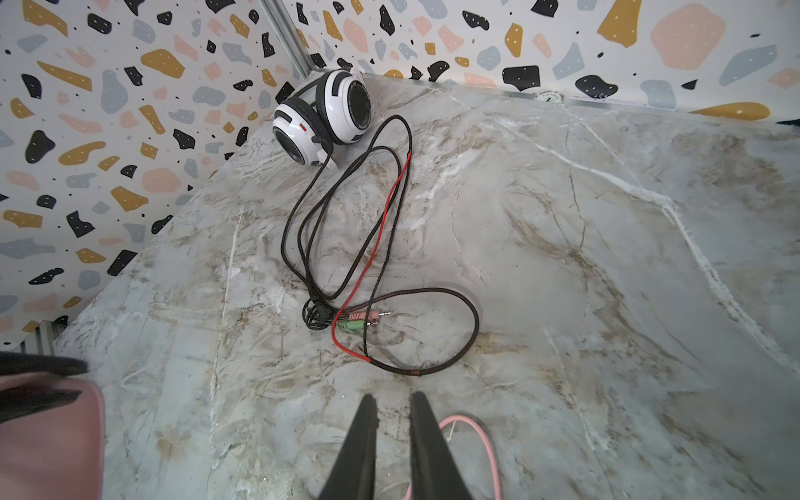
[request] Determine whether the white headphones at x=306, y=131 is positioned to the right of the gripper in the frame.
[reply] no
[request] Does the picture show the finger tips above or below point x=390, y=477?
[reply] above
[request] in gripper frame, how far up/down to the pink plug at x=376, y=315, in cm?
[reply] 11.3 cm down
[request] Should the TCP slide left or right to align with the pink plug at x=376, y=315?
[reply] left
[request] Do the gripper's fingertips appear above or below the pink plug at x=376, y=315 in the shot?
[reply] below
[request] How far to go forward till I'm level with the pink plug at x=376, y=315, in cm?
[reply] 18.2 cm
